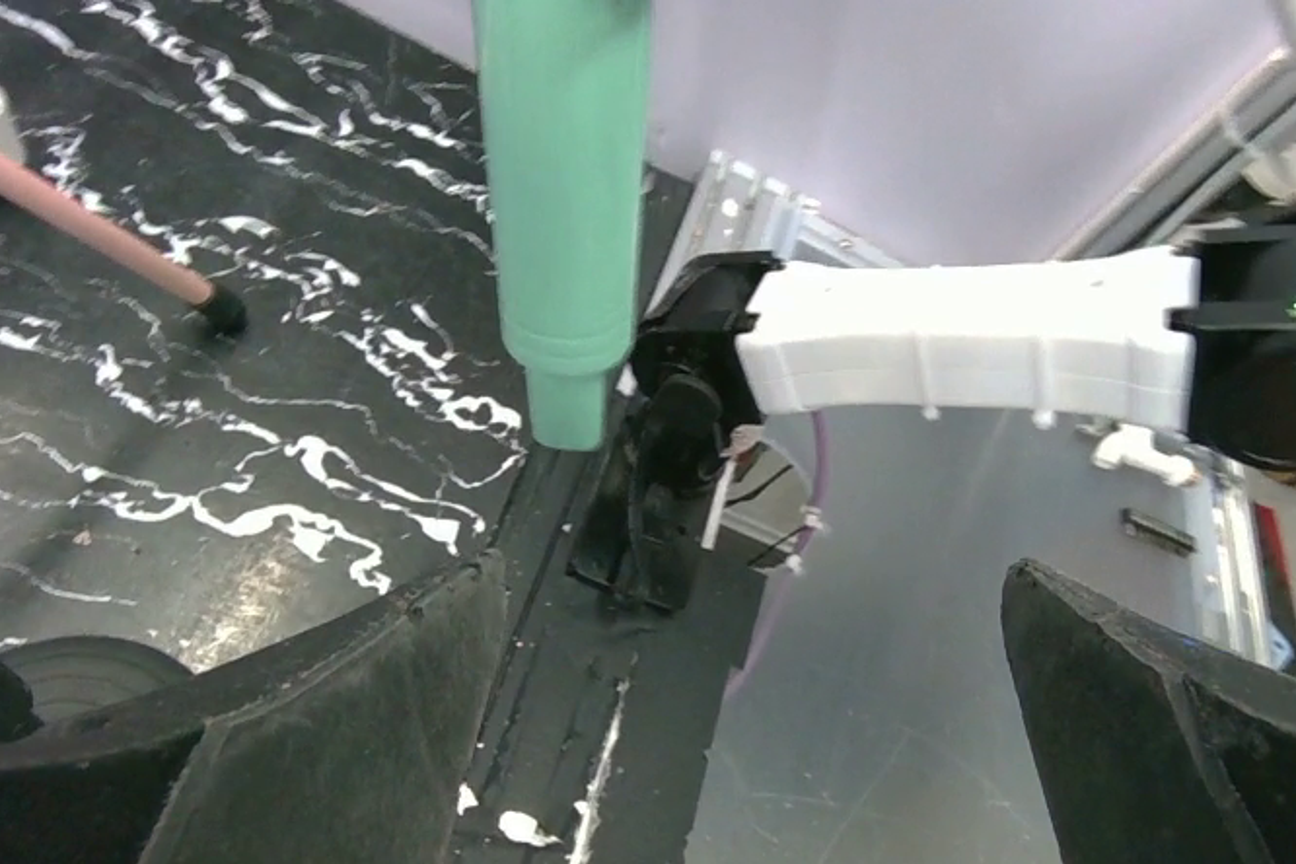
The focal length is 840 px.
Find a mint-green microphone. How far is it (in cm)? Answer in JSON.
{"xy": [563, 49], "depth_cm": 15.0}
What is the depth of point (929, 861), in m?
0.484
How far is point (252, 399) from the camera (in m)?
0.435
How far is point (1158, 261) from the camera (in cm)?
34.5
